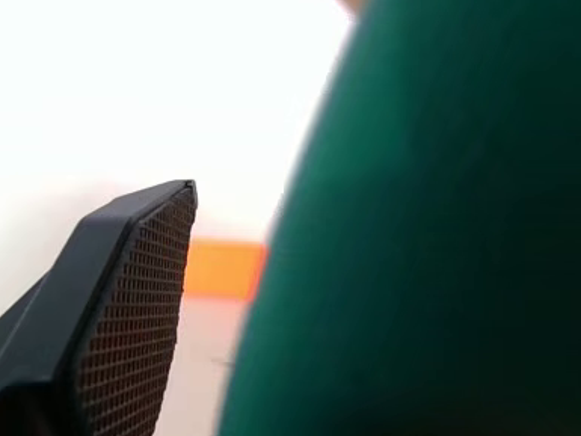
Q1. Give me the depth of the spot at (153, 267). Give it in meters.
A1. Its depth is about 0.084 m.

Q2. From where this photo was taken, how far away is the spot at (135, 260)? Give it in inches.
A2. Maybe 3.0 in.

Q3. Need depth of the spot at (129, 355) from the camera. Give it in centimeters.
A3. I'd estimate 7.5 cm.

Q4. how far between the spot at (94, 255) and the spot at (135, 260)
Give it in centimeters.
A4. Looks like 0.5 cm.

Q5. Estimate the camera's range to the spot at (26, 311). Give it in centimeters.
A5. Estimated at 7.0 cm.

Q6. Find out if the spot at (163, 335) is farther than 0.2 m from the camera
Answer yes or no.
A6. No.

